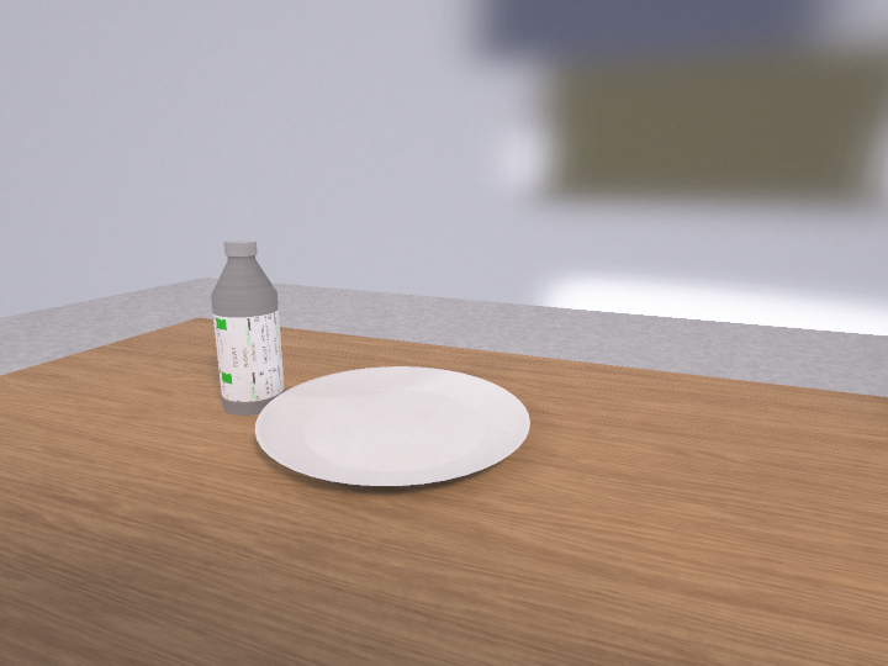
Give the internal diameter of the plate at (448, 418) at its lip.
Approximately 10 inches.

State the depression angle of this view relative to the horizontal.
Approximately 16 deg.

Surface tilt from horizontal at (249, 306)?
Approximately 90 deg.

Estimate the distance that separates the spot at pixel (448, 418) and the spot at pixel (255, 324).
Approximately 8 inches.

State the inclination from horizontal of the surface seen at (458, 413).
Approximately 0 deg.

